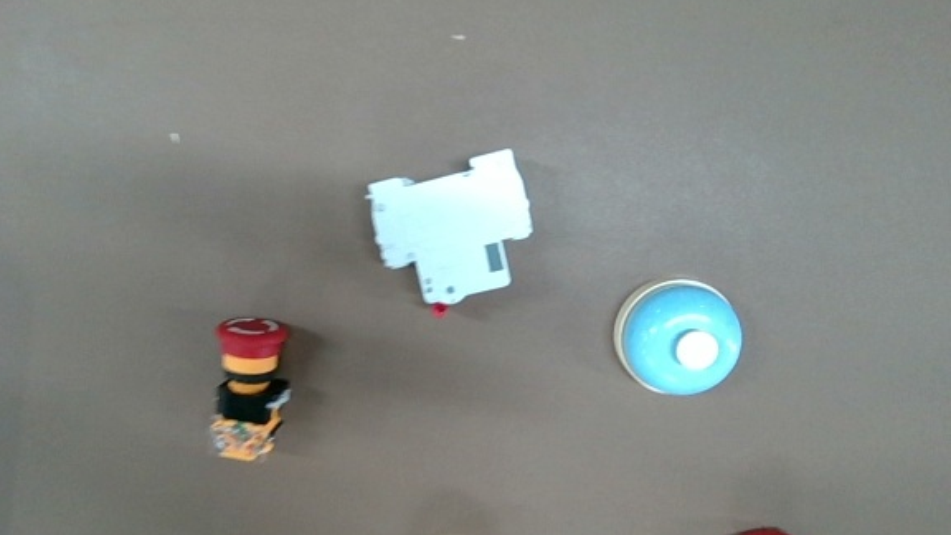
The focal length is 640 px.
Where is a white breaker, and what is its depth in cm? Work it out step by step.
Location: (453, 243)
Opposite edges: (380, 252), (530, 213)
Size in pixels = √((530 − 380)² + (252 − 213)²) = 155 px
True size ≈ 7.8 cm
Depth = focal length × true size / size in pixels = 640 × 7.8 / 155 = 32.2 cm
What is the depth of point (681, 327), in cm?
31.9
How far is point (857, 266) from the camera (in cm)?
33.7
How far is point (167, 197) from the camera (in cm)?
36.5
